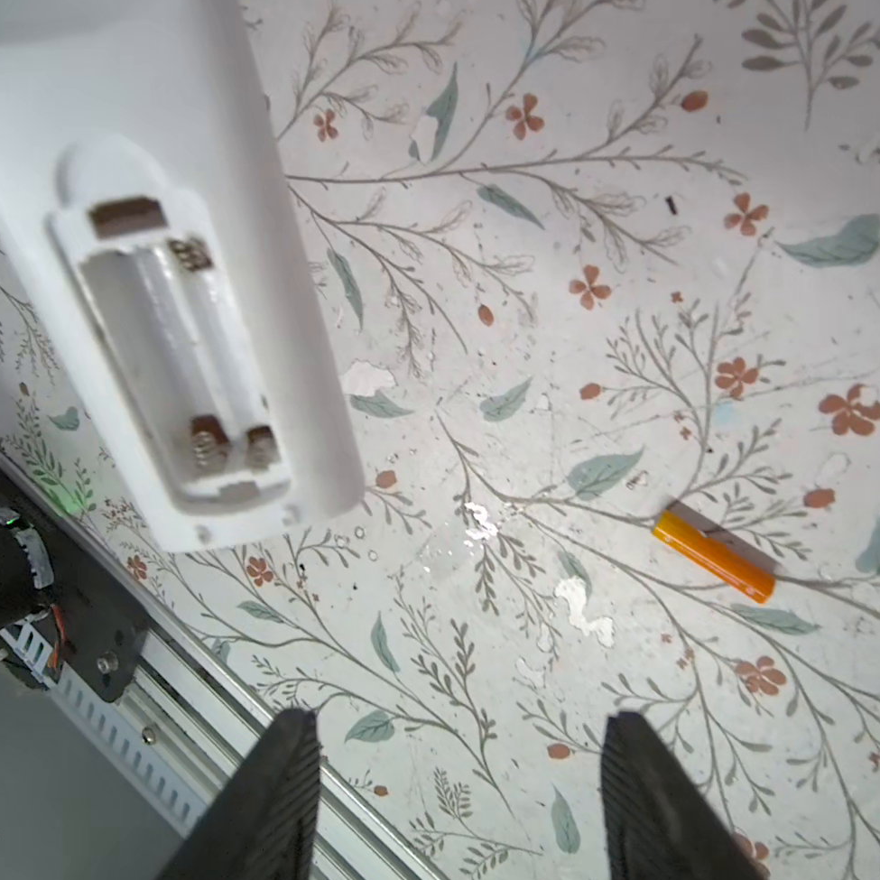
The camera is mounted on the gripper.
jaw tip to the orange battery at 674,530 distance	151mm.
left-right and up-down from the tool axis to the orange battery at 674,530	Right: 81mm, then down: 53mm.
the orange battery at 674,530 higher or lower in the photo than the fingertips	Higher.
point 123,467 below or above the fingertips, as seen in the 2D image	Above.
